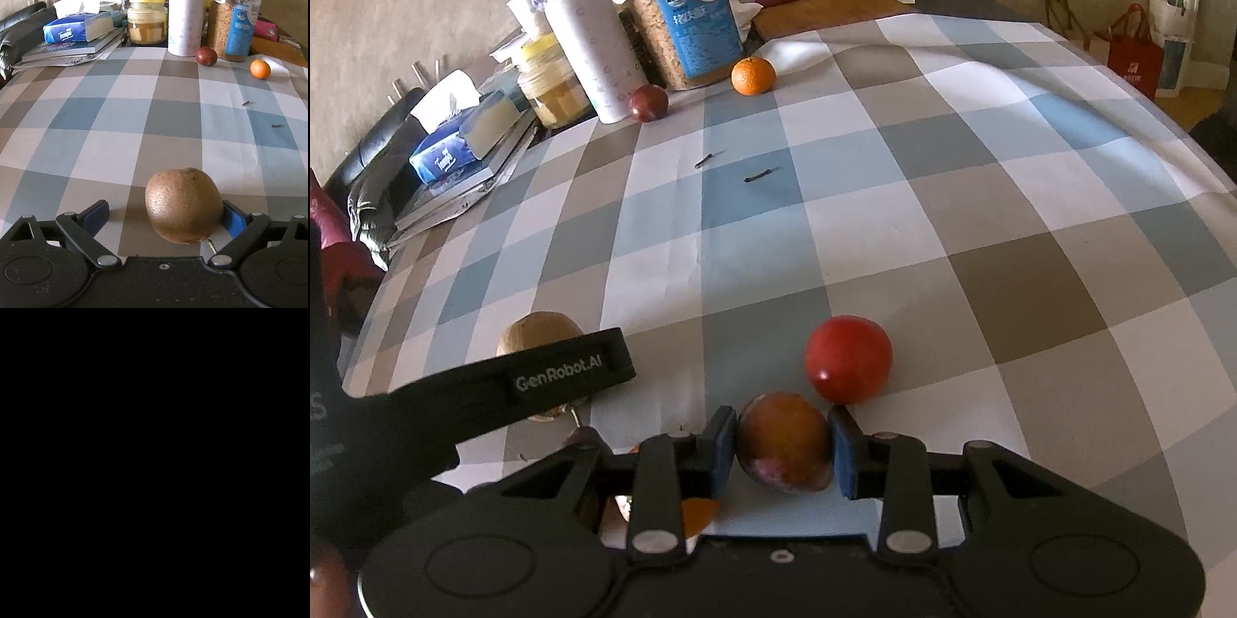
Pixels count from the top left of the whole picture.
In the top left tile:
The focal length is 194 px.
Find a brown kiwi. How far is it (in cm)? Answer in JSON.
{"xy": [182, 207], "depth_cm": 11.5}
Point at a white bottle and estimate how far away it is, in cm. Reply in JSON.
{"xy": [185, 22], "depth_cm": 27.8}
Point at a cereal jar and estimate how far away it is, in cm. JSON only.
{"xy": [234, 30], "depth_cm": 27.4}
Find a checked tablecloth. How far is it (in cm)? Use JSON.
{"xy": [112, 118], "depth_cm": 22.4}
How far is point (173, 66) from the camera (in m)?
0.305
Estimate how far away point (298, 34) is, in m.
1.028
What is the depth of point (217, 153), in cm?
19.5
